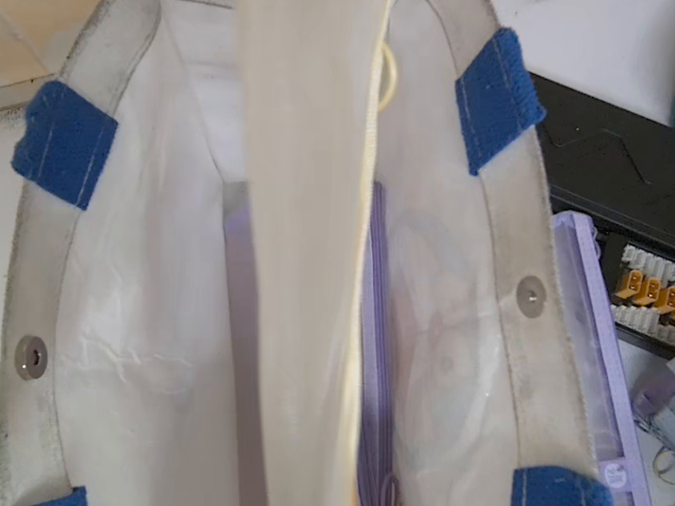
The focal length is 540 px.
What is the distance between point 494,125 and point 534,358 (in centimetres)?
8.2

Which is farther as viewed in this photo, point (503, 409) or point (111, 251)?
point (111, 251)

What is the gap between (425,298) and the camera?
0.256 metres

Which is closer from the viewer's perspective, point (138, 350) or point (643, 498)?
point (138, 350)

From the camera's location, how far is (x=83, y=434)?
0.660 feet

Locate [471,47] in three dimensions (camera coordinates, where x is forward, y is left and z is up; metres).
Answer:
(0.218, -0.051, 0.075)

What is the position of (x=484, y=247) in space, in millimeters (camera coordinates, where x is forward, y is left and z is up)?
(215, -57, 2)

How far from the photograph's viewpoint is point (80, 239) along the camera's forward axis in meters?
0.211

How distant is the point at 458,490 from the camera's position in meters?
0.215

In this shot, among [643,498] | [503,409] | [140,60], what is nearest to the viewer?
[503,409]

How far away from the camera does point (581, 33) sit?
48.0cm

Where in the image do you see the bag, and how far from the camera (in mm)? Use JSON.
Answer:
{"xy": [23, 266], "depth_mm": 183}

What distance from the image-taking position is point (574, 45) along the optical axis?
0.477 m

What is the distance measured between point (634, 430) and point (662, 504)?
0.177ft

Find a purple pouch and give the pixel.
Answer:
(378, 332)

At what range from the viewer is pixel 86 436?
0.203 meters

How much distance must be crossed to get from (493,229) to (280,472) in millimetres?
146

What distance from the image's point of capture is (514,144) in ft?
0.667

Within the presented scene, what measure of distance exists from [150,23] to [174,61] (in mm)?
34

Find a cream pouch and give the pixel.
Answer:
(307, 134)
